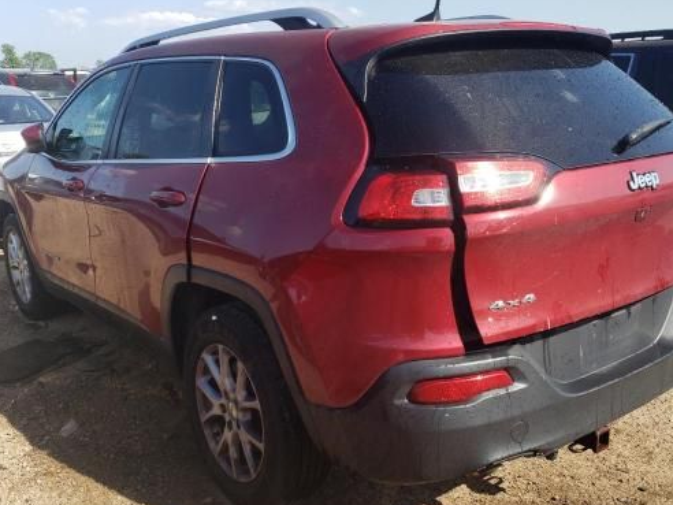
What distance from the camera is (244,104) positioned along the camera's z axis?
2.78m

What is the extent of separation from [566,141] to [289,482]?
152cm

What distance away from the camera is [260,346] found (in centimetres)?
255

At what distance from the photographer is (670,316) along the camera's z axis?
8.58 ft

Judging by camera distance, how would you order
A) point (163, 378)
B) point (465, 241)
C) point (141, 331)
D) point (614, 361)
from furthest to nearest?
point (163, 378) > point (141, 331) > point (614, 361) > point (465, 241)

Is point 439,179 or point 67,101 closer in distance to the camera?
point 439,179

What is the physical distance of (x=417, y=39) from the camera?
2267 mm

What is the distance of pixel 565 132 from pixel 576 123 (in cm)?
10

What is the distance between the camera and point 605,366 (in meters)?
2.39

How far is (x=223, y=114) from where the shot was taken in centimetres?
286

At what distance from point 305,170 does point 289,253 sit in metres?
0.27

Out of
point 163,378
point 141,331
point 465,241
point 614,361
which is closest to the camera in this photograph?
point 465,241

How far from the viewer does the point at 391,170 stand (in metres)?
2.07

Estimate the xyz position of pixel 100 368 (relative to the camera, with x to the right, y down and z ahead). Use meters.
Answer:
(-1.37, 0.68, 4.27)

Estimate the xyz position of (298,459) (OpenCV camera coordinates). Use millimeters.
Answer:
(-133, 731, 2562)

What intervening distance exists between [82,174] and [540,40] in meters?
2.41

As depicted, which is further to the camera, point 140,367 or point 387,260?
point 140,367

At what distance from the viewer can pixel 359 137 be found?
2191 mm

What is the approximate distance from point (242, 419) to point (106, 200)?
135 centimetres

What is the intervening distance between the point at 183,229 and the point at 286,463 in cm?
97

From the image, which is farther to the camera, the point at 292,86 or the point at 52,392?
the point at 52,392

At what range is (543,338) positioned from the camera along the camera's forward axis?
87.5 inches

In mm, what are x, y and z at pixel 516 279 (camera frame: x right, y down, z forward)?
(532, 81, 2119)
